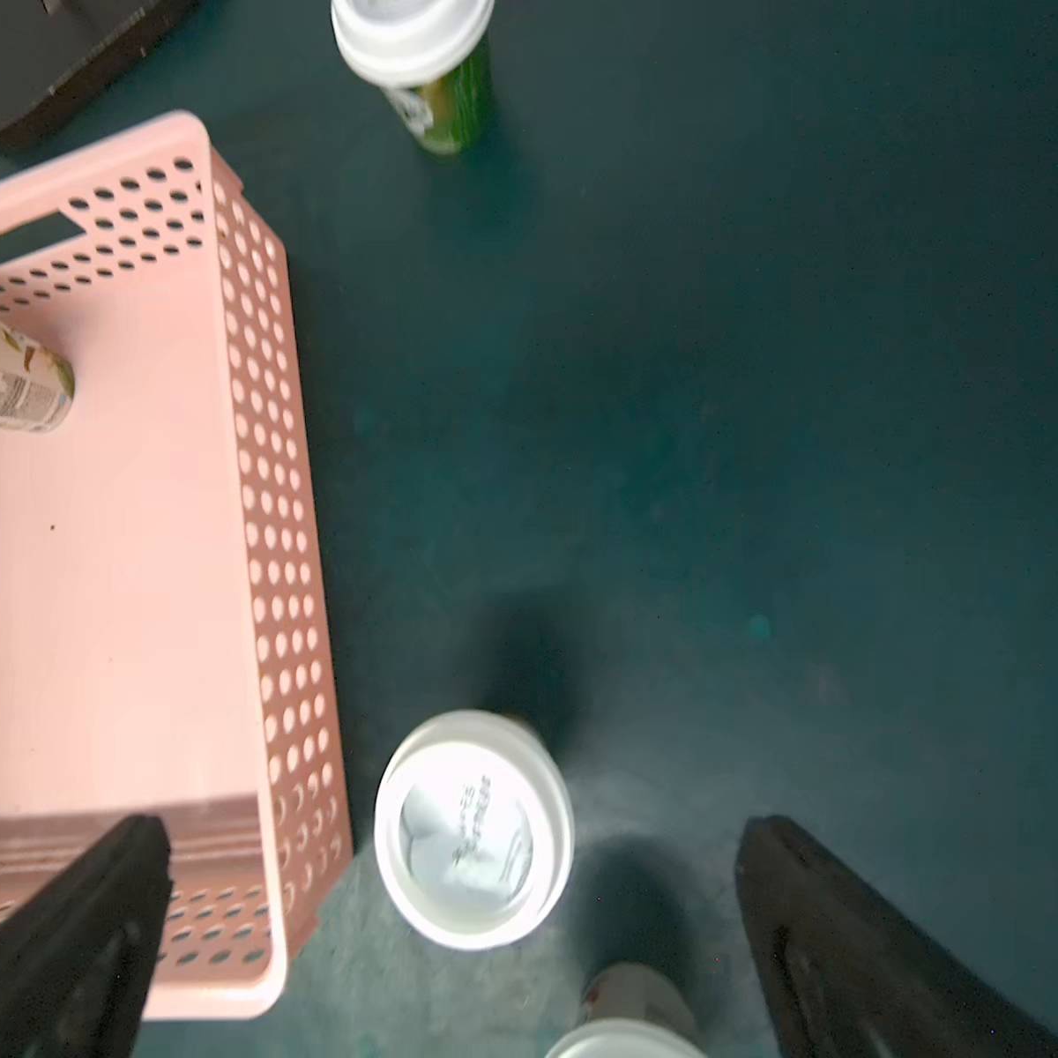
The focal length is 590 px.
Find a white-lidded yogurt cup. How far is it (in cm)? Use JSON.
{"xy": [473, 839], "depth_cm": 20.4}
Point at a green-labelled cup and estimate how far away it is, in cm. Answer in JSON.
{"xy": [415, 46], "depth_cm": 25.4}
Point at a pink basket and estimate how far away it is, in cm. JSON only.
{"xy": [63, 637], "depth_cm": 34.7}
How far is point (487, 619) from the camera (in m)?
0.287
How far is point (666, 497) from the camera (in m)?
0.275
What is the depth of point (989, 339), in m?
0.251
